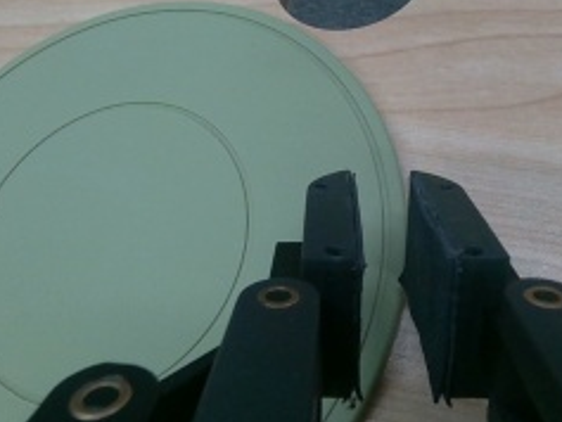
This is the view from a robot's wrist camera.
From where the picture was taken, the plate seen at column 107, row 243 is about 5.1 inches away.
Looking through the camera, the point at column 69, row 96 is about 6.5 inches away.
The distance from the camera to the point at column 131, row 150 is 5.7 inches.
